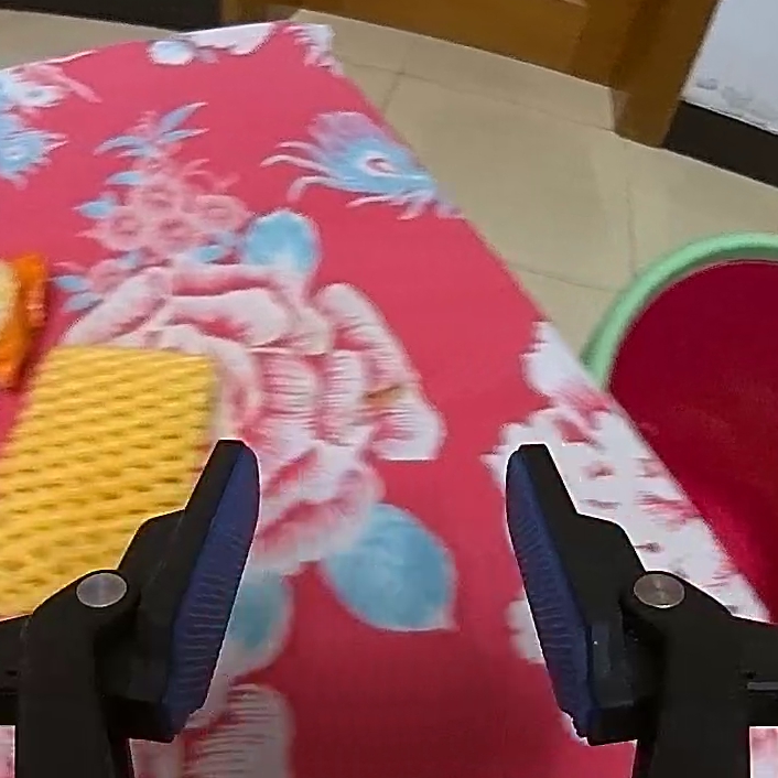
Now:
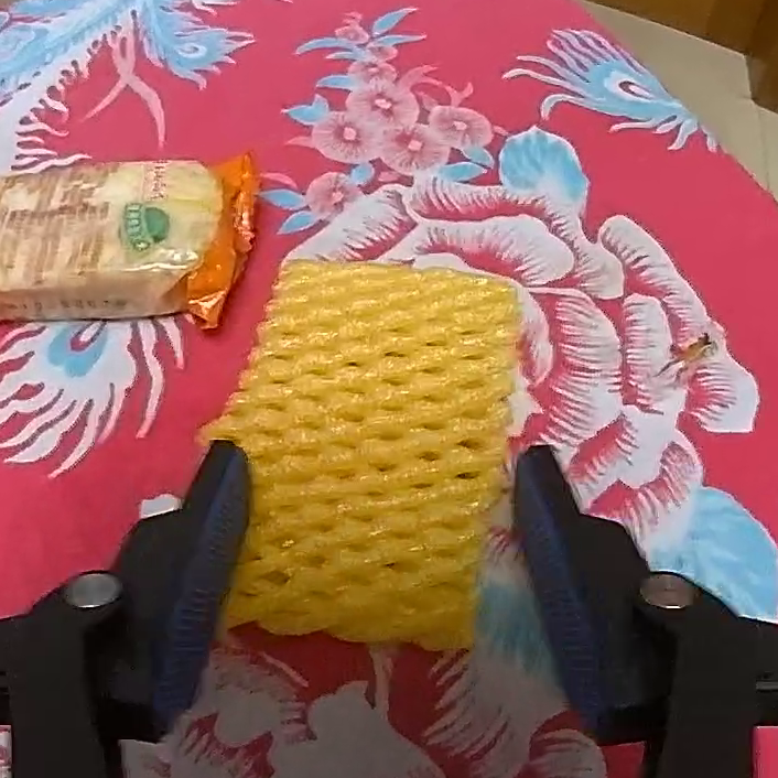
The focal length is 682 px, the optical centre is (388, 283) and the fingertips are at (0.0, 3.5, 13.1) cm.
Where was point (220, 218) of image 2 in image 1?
[14, 305]
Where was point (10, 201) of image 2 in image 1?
out of view
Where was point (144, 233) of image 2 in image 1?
out of view
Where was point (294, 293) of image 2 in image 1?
[53, 371]
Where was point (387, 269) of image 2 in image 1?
[122, 349]
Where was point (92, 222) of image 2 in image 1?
out of view
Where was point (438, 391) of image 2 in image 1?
[148, 441]
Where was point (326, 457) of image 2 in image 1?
[67, 489]
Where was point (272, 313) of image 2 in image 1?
[37, 385]
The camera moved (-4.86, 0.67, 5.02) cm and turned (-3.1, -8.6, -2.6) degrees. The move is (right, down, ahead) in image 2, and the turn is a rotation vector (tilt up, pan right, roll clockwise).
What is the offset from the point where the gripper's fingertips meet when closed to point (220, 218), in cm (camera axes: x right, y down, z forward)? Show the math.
Match in image 1: (14, 305)
Lens distortion: too large to triangulate
Estimated depth ≈ 15.4 cm
Right of the camera = (x − centre x) × depth / focal length = (220 − 388) × 15.4 / 682 = -3.8 cm
Down from the camera = (y − centre y) × depth / focal length = (218 − 283) × 15.4 / 682 = -1.5 cm
Offset = (right, down, depth) − fingertips = (-3.8, -1.5, 15.4) − (0.0, 3.5, 13.1) = (-3.8, -5.0, 2.3) cm
Would the fingertips close on that exact spot? no
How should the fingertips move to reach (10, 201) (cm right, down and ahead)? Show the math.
Match in image 1: out of view, so can't triangulate
Estimated depth ≈ 15.4 cm
Right of the camera ≈ -9.6 cm
Down from the camera ≈ -2.1 cm
Offset = (right, down, depth) − fingertips = (-9.6, -2.1, 15.4) − (0.0, 3.5, 13.1) = (-9.6, -5.6, 2.3) cm
Would the fingertips close on that exact spot? no
